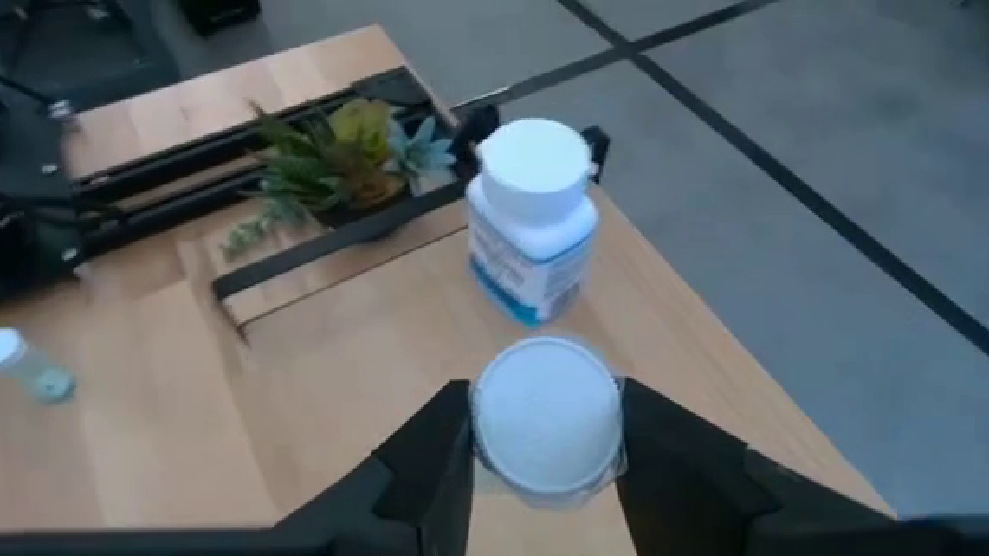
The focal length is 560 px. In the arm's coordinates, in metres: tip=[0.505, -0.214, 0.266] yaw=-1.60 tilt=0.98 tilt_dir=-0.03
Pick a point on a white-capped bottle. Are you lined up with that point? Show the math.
White-capped bottle: at (544, 416)
Going straight down, the gripper lands at: (547, 401)
Error right in the image ≈ -0.003 m
Error up in the image ≈ -0.011 m
Image right, in the arm's axes = (cos(yaw), sin(yaw)) = (cos(-1.60), sin(-1.60)) = (-0.029, -1.000)
Image up, in the arm's axes = (-sin(yaw), cos(yaw)) = (1.000, -0.029)
Move = error right * image right + error up * image up = -0.003 * (-0.029, -1.000) + (-0.011) * (1.000, -0.029) = (-0.011, 0.003) m
Goal = tip + move = (0.505, -0.214) + (-0.011, 0.003) = (0.494, -0.211) m
Length of the move = sqrt((-0.011)^2 + 0.003^2) = 0.011 m
Lined up (within 0.02 m)? 0.011 < 0.02, so yes
